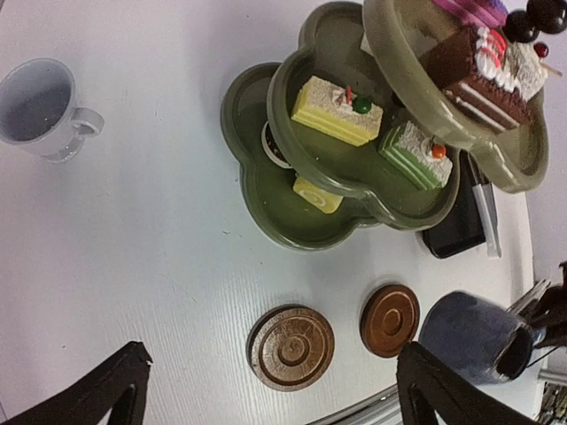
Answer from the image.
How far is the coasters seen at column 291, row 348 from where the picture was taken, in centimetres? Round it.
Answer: I'd say 33 cm.
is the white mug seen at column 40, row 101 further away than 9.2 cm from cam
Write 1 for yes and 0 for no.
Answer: 1
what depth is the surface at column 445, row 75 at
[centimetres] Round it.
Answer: Depth: 13 cm.
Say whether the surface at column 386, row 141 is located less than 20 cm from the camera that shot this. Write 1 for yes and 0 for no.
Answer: 0
